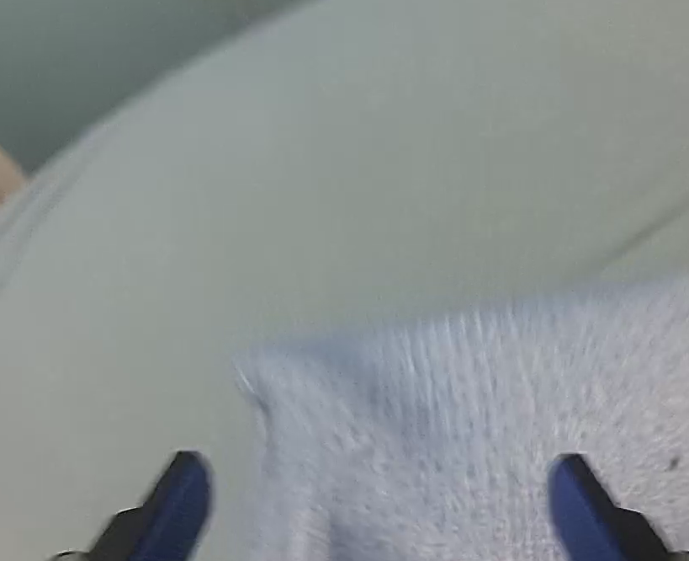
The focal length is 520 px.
A string stretched from point (185, 288) to point (73, 371) would measure 114 mm.
A string stretched from point (182, 12) to point (45, 107) would measure 555 mm.
A string stretched from point (341, 27) to point (526, 2) would measure 192 mm.
Measured from the camera, point (341, 27) sits behind point (3, 405) by 123 mm.
